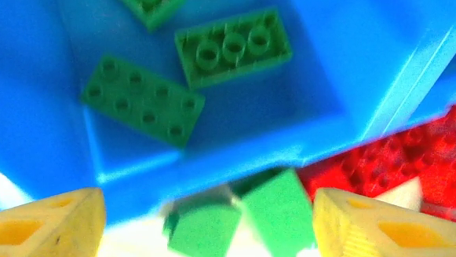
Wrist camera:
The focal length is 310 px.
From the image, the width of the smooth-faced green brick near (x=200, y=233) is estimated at 1.3 in.
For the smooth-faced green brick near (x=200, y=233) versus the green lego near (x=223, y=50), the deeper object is the green lego.
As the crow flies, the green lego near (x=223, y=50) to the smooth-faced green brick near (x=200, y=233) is 3.9 in.
